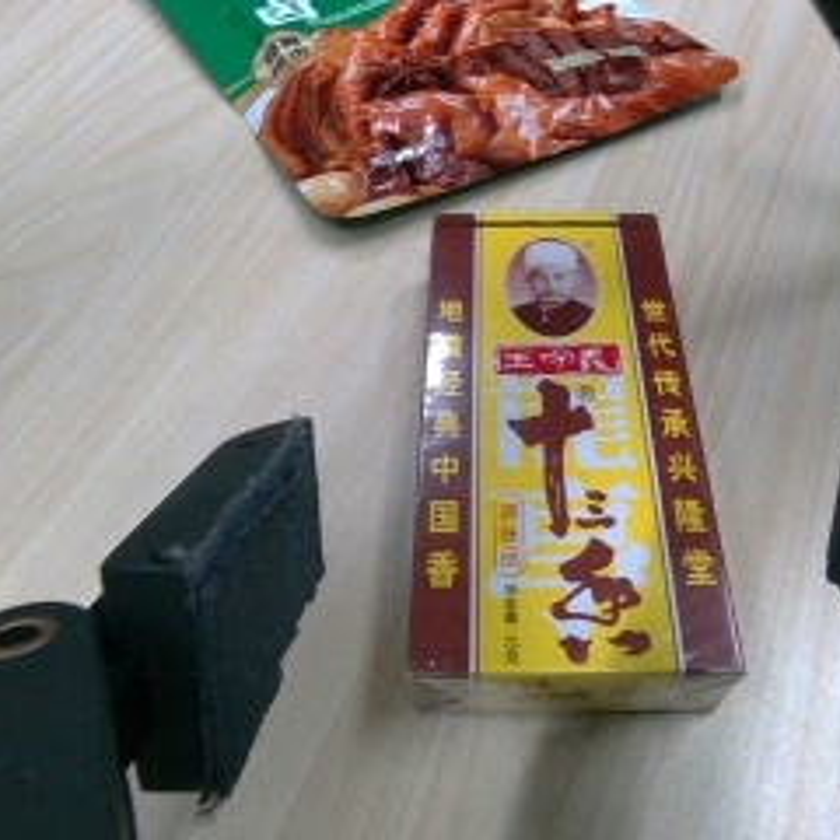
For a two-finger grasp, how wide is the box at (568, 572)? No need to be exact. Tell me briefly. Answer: 0.06m wide.
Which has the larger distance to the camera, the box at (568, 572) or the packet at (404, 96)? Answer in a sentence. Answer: The packet, it's more distant.
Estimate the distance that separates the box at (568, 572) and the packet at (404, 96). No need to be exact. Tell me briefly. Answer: Roughly 0.18m in a straight line.
